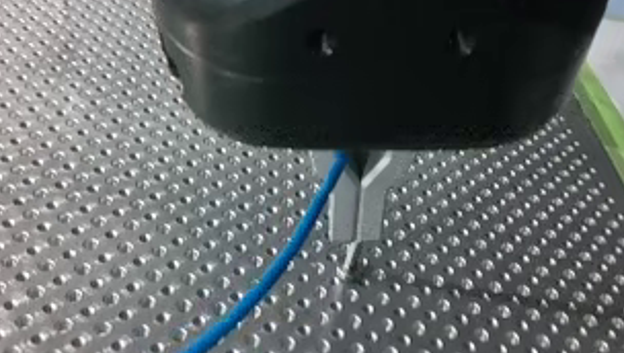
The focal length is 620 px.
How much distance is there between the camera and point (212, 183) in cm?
44.2

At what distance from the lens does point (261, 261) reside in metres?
0.394

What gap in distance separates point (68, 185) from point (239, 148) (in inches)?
4.97

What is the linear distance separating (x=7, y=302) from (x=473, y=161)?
1.198 ft

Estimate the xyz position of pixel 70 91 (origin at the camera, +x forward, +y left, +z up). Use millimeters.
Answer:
(496, 190, 67)

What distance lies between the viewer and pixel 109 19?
23.57 inches

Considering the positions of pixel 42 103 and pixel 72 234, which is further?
pixel 42 103

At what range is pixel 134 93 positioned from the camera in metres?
0.510

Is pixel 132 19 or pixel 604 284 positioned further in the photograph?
pixel 132 19

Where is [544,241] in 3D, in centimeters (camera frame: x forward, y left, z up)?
(46.2, -17.2, -4.8)

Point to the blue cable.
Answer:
(249, 300)

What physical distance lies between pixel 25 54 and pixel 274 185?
0.816 ft

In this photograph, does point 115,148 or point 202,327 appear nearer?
point 202,327

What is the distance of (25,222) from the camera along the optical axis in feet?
1.250

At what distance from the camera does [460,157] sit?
1.730 feet

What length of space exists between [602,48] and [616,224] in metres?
0.372

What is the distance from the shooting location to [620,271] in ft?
1.475

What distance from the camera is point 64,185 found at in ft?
1.361
